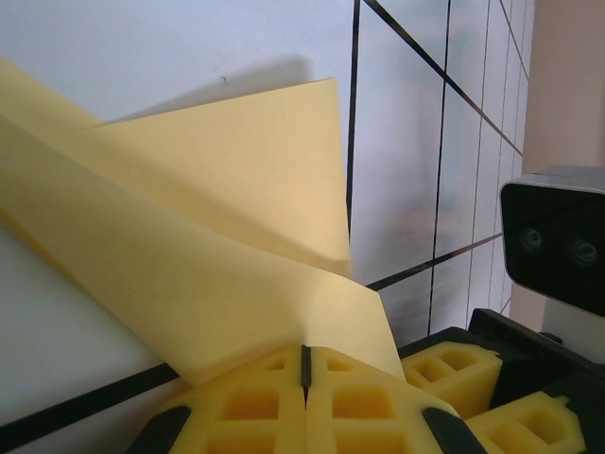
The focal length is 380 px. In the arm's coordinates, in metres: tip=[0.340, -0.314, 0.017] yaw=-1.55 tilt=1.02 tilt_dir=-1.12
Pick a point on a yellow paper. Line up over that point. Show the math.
Yellow paper: at (213, 302)
Spot straight below the gripper: (278, 356)
Error right in the picture ≈ -0.025 m
Error up in the picture ≈ 0.022 m
Picture right, in the arm's axes = (cos(yaw), sin(yaw)) = (cos(-1.55), sin(-1.55)) = (0.021, -1.000)
Picture up, in the arm's axes = (-sin(yaw), cos(yaw)) = (1.000, 0.021)
Move = error right · picture right + error up · picture up = -0.025 · (0.021, -1.000) + 0.022 · (1.000, 0.021) = (0.021, 0.025) m
New position = tip + move = (0.340, -0.314) + (0.021, 0.025) = (0.361, -0.289) m
Distance to move = √(0.021² + 0.025²) = 0.033 m
Lined up to begin with (within 0.02 m)? 0.033 ≥ 0.02, so no
